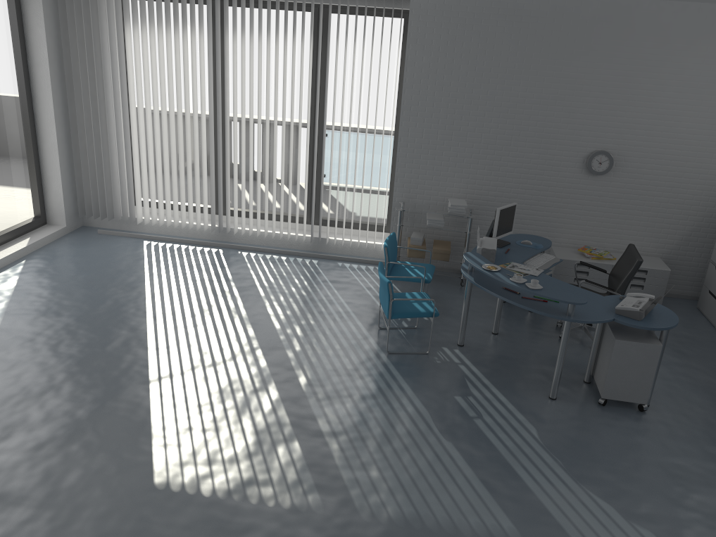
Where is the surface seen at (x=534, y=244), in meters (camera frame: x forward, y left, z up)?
(6.47, -1.83, 0.25)

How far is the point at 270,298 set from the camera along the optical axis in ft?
21.7

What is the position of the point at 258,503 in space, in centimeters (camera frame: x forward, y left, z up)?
(380, 60, -143)

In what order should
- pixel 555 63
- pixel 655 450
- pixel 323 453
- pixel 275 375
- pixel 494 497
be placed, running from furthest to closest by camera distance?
pixel 555 63 → pixel 275 375 → pixel 655 450 → pixel 323 453 → pixel 494 497

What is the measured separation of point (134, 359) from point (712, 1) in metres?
6.40

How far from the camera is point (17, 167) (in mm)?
7482

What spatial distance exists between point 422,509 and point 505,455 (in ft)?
2.83

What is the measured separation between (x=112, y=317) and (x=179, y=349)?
0.96 m

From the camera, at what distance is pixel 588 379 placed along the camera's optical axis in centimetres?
539

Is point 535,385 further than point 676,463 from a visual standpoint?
Yes

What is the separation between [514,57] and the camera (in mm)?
6756

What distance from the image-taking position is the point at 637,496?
13.4ft

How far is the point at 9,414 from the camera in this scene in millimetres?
4461

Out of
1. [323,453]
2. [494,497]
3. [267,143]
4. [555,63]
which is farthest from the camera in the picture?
[267,143]

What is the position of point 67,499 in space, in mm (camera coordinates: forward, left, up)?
(3732, 1733, -1380)

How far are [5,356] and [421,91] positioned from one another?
4.90 metres

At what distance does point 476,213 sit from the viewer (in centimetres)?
741

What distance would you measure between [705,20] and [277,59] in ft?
15.0

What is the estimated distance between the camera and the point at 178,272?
280 inches

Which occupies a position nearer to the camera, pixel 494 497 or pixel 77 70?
pixel 494 497

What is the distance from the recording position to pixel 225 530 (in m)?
3.59

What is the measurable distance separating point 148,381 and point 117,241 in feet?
11.5

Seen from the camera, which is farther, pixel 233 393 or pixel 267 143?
pixel 267 143
